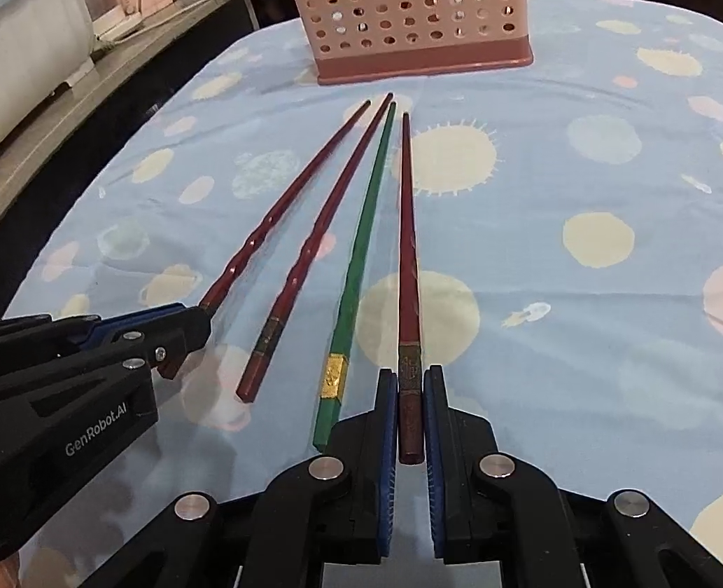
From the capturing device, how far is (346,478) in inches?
2.95

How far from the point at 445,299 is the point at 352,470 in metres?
0.115

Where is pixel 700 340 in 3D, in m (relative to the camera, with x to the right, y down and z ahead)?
(0.134, 0.021, 0.135)

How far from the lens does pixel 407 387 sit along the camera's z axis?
0.406 ft

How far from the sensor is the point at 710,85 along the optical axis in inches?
8.95

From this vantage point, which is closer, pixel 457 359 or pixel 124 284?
pixel 457 359

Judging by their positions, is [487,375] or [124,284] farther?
[124,284]

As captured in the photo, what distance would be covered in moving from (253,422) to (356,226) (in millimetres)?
111

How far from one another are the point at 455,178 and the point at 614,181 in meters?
0.087

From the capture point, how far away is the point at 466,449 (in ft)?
0.277

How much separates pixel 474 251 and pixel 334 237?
72mm

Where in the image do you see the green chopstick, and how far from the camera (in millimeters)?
(364, 240), 215 millimeters

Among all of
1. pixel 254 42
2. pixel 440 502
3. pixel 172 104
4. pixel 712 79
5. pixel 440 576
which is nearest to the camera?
pixel 440 502

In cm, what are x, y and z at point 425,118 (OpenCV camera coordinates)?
(4.1, -11.5, 26.8)

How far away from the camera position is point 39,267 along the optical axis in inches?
12.07

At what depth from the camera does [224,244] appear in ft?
0.807

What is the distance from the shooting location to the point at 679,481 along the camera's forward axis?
0.110 m

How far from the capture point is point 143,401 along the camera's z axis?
0.112m
